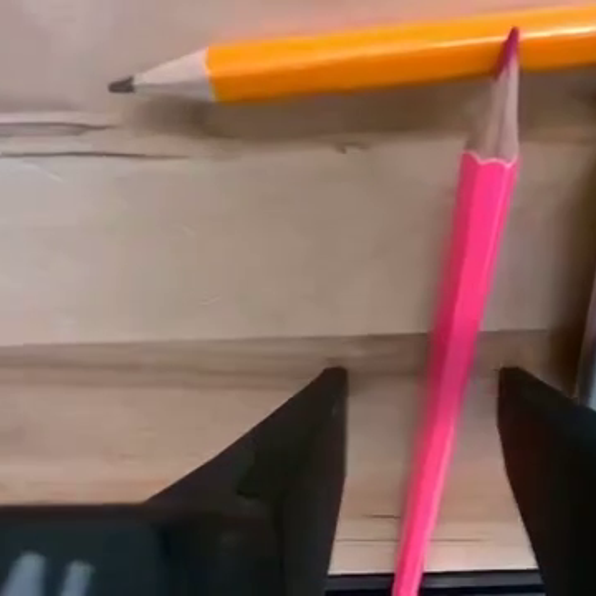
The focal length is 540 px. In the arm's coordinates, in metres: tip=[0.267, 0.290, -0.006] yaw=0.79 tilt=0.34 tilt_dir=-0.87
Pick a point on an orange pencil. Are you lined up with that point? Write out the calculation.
Orange pencil: at (500, 47)
Spot straight below the gripper: (430, 389)
Offset right in the image ≈ 0.005 m
Offset up in the image ≈ 0.066 m
Image right, in the arm's axes = (cos(yaw), sin(yaw)) = (cos(0.79), sin(0.79)) = (0.704, 0.710)
Image up, in the arm's axes = (-sin(yaw), cos(yaw)) = (-0.710, 0.704)
Move = offset right × image right + offset up × image up = 0.005 × (0.704, 0.710) + 0.066 × (-0.710, 0.704) = (-0.043, 0.050) m
Goal = tip + move = (0.267, 0.290) + (-0.043, 0.050) = (0.224, 0.340) m
Length of the move = √((-0.043)² + 0.050²) = 0.066 m
Lined up (within 0.02 m)? 0.066 ≥ 0.02, so no
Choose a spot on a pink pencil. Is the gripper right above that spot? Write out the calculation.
Pink pencil: at (459, 331)
Spot straight below the gripper: (430, 389)
Offset right in the image ≈ 0.004 m
Offset up in the image ≈ 0.022 m
Image right, in the arm's axes = (cos(yaw), sin(yaw)) = (cos(0.79), sin(0.79)) = (0.704, 0.710)
Image up, in the arm's axes = (-sin(yaw), cos(yaw)) = (-0.710, 0.704)
Move = offset right × image right + offset up × image up = 0.004 × (0.704, 0.710) + 0.022 × (-0.710, 0.704) = (-0.013, 0.018) m
Goal = tip + move = (0.267, 0.290) + (-0.013, 0.018) = (0.254, 0.308) m
Length of the move = √((-0.013)² + 0.018²) = 0.022 m
Lined up (within 0.02 m)? 0.022 ≥ 0.02, so no
